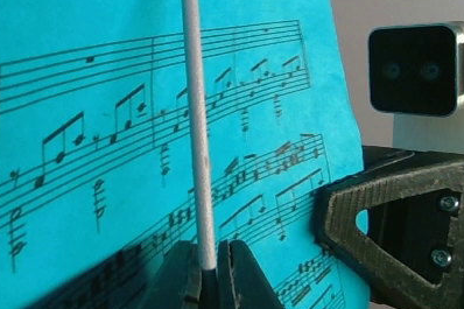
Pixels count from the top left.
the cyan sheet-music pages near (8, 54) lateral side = Left
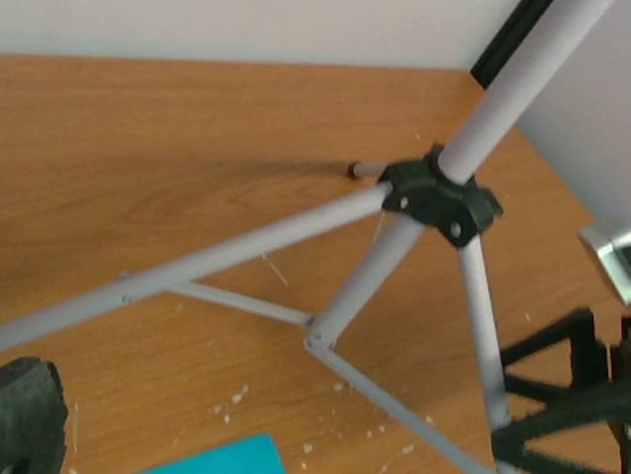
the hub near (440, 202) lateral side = Right
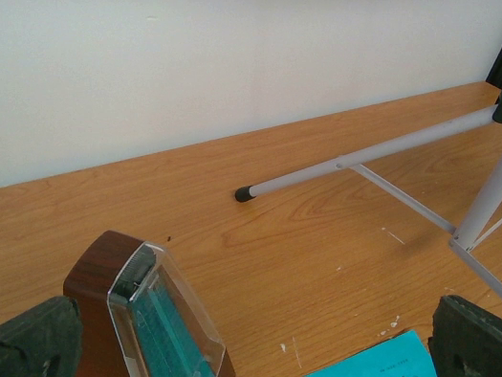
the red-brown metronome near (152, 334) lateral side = Left
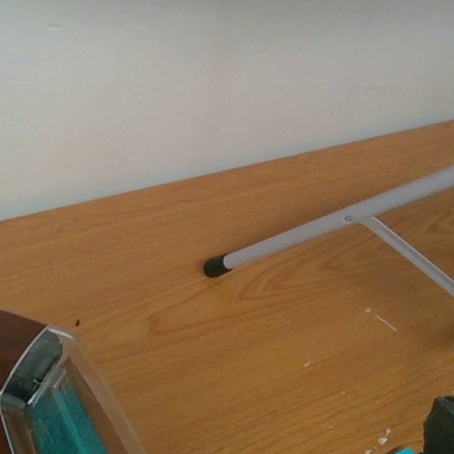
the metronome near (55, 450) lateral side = Left
